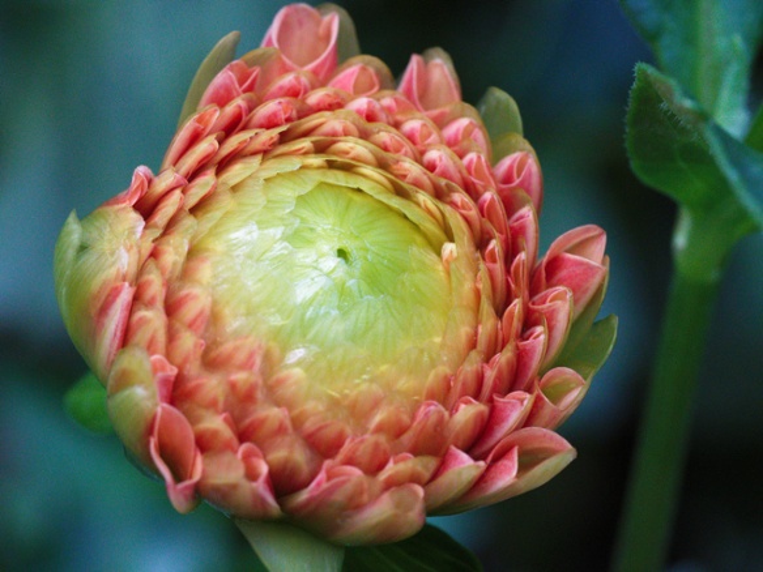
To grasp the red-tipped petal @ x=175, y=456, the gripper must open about 0.004 metres.
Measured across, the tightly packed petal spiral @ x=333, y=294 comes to 0.057 metres.
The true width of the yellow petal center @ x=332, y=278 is 0.029 metres.
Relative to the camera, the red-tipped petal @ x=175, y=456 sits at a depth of 0.171 metres.
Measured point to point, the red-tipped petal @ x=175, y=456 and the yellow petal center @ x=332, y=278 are 0.026 metres apart.
